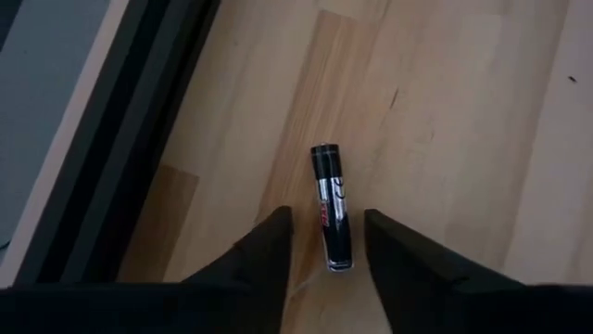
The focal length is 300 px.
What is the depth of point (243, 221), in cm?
10.3
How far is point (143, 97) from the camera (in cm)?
8.7
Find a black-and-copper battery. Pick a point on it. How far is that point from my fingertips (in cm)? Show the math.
Where the fingertips would meet: pixel (326, 222), depth ≈ 11.0 cm
Black-and-copper battery: pixel (324, 152), depth ≈ 9.8 cm
Forward = object depth - fingertip depth = 9.8 - 11.0 = -1.2 cm
Right of the fingertips ≈ -0.2 cm
Down from the fingertips ≈ -2.5 cm
Total distance = sqrt(forward^2 + right^2 + down^2) = sqrt((-1.2)^2 + (-0.2)^2 + (-2.5)^2) = 2.8 cm
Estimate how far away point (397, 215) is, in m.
0.102
